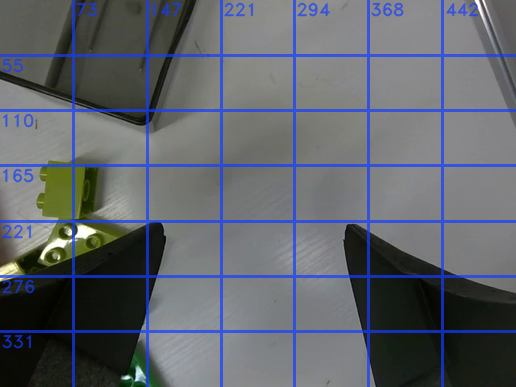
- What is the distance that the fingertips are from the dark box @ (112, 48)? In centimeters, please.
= 15.7
